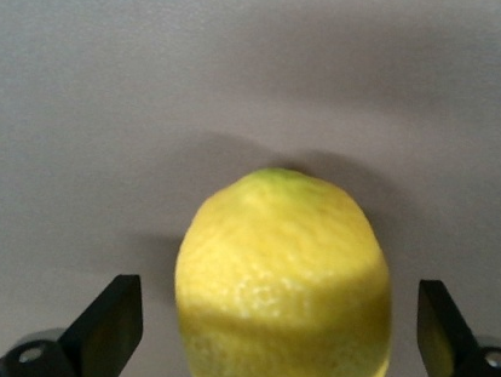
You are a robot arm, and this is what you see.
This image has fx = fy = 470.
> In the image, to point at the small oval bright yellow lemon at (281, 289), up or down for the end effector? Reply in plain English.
To aim directly at the small oval bright yellow lemon at (281, 289), the end effector must shift, in its own camera frame, up.
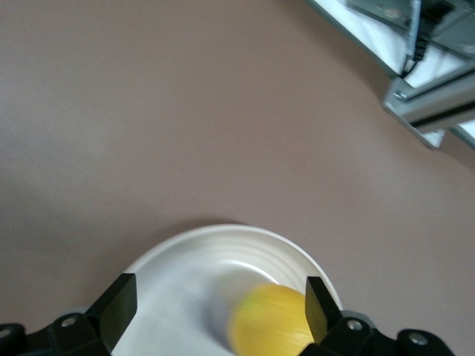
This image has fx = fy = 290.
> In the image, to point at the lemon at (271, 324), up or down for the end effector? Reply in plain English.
To aim directly at the lemon at (271, 324), the end effector must shift, in its own camera frame, down.
